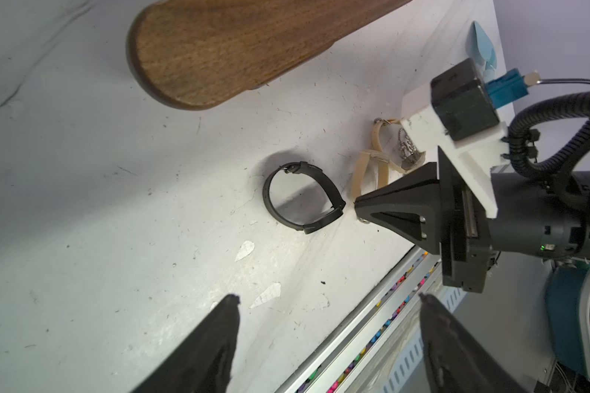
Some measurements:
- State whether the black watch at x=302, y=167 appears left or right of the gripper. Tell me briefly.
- Confirmed: left.
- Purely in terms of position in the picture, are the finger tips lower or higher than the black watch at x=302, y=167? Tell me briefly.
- In the picture, the finger tips appear lower than the black watch at x=302, y=167.
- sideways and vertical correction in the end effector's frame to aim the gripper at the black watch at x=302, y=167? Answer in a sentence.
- Move the gripper 2.9 cm to the left and 2.1 cm down.
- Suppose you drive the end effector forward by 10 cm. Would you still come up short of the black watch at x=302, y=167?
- Yes
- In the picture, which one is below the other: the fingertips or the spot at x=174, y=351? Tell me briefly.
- In the picture, the spot at x=174, y=351 is below the fingertips.
